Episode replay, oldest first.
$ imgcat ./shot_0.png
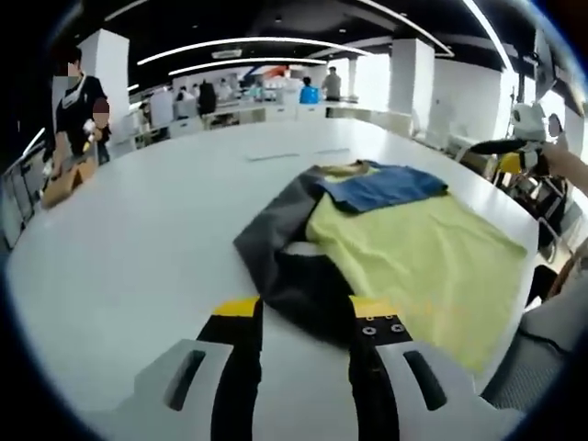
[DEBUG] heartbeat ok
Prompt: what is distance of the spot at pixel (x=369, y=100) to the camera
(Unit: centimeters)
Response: About 453.7 cm

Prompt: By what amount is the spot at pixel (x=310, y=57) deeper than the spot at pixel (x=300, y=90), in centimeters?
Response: About 287.0 cm

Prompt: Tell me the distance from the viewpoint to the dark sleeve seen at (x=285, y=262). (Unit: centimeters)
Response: About 18.4 cm

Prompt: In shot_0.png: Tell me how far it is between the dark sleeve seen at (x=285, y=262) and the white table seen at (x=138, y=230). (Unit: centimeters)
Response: About 26.7 cm

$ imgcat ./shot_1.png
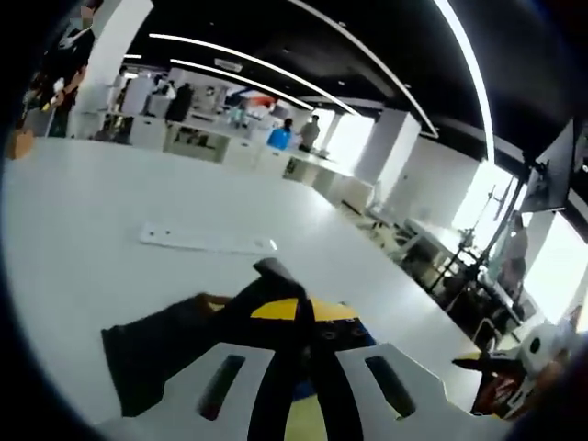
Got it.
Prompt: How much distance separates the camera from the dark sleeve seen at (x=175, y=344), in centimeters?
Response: About 15.3 cm

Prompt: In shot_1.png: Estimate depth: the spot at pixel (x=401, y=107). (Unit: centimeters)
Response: About 339.1 cm

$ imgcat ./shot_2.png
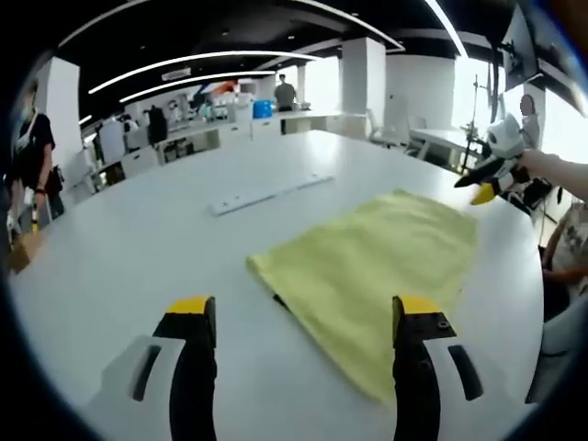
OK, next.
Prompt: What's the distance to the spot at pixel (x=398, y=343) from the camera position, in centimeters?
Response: About 6.9 cm

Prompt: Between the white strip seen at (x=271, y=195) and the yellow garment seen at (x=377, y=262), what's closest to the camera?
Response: The yellow garment

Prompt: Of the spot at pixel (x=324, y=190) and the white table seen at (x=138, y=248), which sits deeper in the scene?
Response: The spot at pixel (x=324, y=190)

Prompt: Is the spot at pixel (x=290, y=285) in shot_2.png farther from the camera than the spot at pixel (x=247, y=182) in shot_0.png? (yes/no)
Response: No

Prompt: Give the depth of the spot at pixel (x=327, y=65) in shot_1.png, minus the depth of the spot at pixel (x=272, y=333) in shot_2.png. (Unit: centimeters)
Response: 295.2 cm

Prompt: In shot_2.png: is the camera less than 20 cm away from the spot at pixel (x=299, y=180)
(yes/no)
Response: No

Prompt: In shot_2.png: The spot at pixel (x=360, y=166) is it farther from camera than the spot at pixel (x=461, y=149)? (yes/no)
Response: No

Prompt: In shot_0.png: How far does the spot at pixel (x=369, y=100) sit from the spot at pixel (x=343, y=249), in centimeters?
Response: About 574.8 cm

